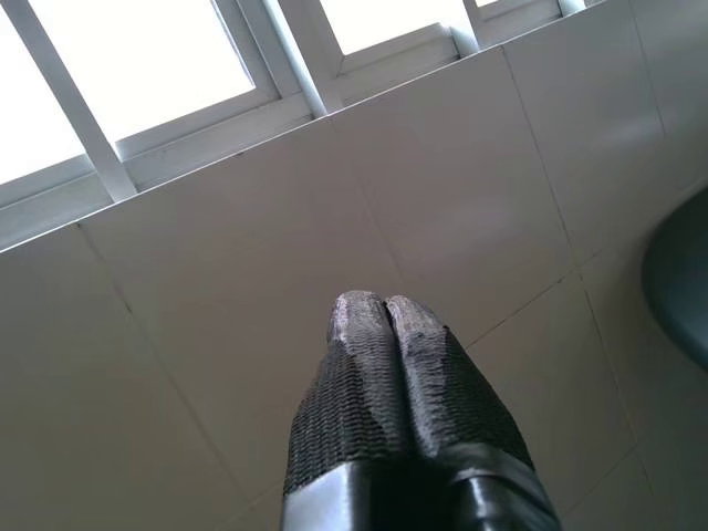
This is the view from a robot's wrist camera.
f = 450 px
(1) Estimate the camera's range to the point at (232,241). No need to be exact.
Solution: 13 in
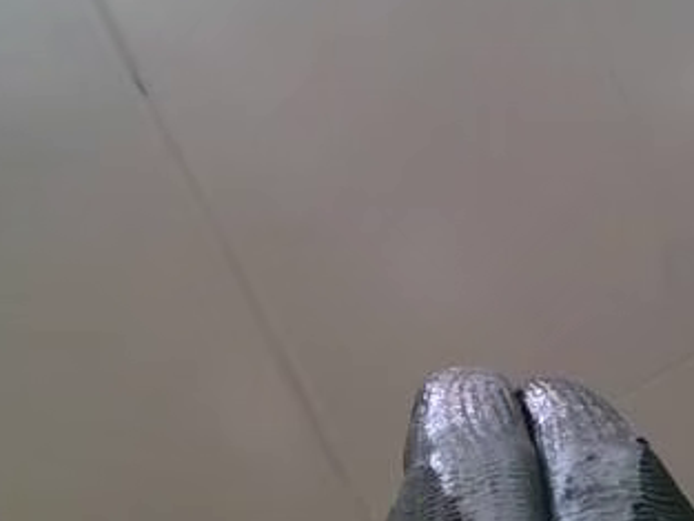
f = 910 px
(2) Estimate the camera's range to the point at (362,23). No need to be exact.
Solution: 12 in
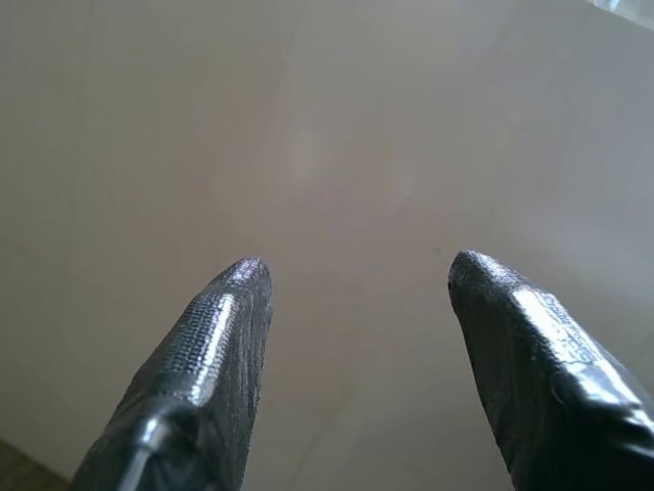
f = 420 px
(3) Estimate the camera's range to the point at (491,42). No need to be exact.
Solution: 12 in
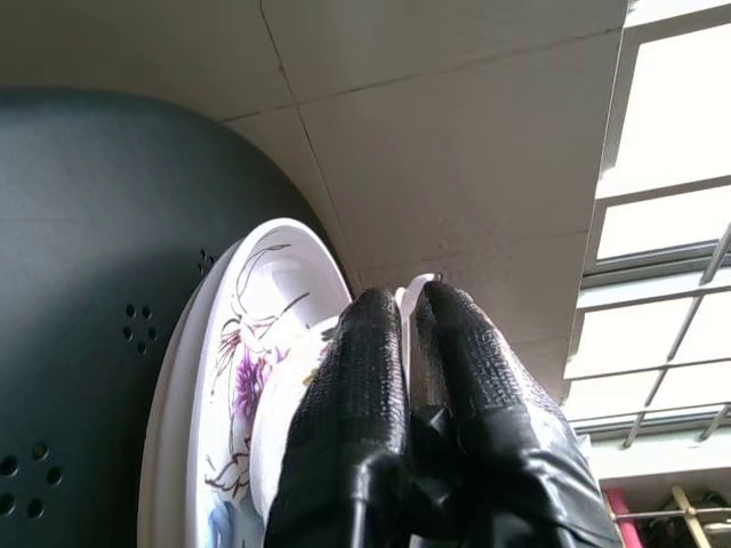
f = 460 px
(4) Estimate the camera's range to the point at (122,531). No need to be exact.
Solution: 4 in
